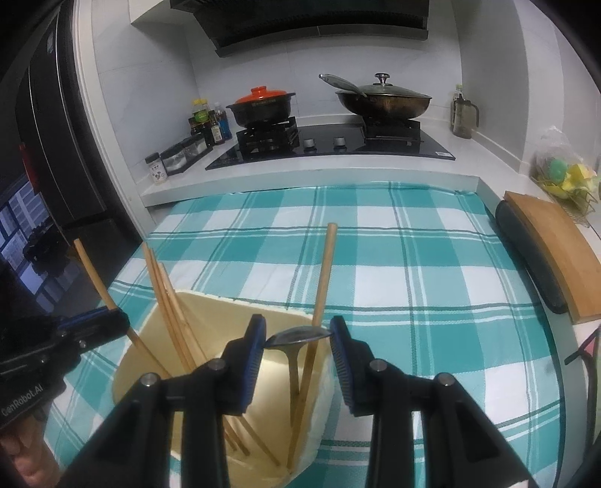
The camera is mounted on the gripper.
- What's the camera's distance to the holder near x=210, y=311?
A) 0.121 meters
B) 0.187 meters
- B
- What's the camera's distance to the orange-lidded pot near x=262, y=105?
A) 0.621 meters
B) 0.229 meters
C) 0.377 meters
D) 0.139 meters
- A
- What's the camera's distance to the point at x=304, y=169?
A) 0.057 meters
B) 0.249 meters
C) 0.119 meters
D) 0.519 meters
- D
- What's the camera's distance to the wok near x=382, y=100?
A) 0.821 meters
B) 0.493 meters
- B
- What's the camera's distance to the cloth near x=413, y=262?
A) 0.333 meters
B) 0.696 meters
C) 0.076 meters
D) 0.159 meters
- A
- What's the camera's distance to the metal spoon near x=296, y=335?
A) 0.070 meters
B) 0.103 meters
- B
